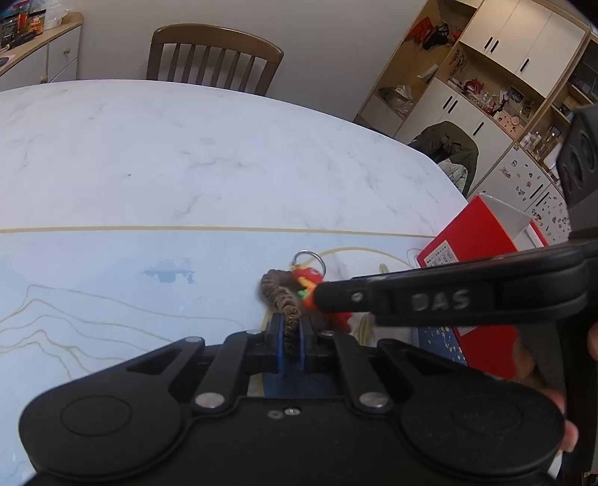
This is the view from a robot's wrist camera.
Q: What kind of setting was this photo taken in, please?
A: It was taken indoors, in a room with cabinets and shelves along the wall.
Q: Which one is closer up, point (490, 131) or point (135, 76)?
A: point (135, 76)
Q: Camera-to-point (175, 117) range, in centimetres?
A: 29.2 cm
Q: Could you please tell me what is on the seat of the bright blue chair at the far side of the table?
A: The chair at the far side of the table is actually brown, and its seat is hidden from view.
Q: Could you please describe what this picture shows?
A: A black gripper holds a brown braided cord with a metal ring and a colourful attachment over a marble-patterned table, with a red box to the right and a chair and cabinets in the background.
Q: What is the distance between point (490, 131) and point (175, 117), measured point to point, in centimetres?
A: 223.5 cm
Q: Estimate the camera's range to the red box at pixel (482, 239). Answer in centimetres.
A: 22.9 cm
